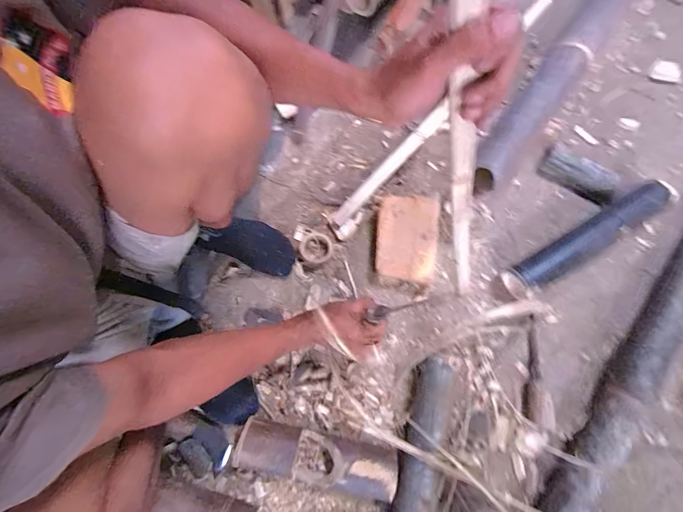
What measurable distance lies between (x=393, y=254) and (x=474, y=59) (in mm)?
443

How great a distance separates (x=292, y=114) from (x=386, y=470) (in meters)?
0.709

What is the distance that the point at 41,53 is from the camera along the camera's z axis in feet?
0.702

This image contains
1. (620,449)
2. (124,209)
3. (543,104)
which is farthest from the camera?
(543,104)

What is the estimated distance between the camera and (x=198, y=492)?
1.942 ft

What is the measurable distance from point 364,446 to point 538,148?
699mm

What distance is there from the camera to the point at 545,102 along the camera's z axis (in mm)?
704

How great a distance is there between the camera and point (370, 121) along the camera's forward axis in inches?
29.64

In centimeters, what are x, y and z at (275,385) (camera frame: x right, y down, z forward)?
(-12.6, 24.4, 64.6)

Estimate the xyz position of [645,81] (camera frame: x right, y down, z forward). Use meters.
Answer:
(0.702, -0.406, 0.772)

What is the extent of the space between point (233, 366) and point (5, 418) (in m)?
0.232

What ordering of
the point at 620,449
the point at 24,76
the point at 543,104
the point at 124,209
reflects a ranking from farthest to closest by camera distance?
the point at 543,104
the point at 620,449
the point at 124,209
the point at 24,76

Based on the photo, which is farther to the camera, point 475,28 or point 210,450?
point 210,450

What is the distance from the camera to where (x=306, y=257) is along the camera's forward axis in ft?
2.275

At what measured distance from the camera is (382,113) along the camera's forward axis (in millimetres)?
294

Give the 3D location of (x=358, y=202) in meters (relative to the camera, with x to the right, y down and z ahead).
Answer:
(0.036, -0.117, 0.718)

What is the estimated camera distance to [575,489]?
22.27 inches

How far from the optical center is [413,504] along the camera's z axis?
59.9 cm

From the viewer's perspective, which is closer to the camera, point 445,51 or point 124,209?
point 445,51

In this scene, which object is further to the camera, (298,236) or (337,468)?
(298,236)

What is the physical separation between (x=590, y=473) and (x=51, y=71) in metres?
0.848

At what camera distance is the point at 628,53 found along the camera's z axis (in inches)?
30.49

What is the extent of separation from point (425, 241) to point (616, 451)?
46.7 centimetres
